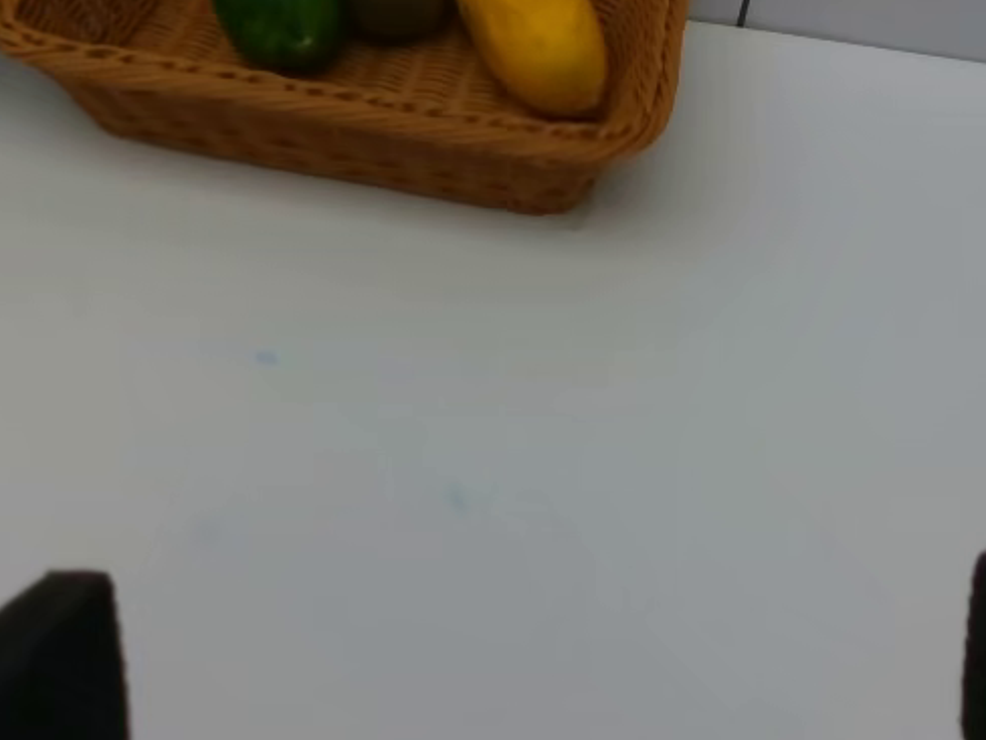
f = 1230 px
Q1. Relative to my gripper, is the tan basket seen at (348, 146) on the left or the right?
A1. Left, that's it.

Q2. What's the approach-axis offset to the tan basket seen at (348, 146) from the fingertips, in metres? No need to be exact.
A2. 0.43 metres from the fingertips.

